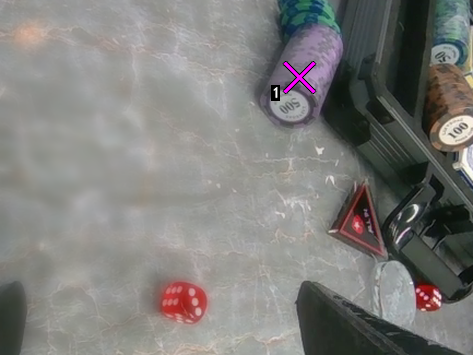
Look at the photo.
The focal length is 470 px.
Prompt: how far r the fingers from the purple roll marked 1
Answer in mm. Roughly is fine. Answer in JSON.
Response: {"estimate_mm": 214}

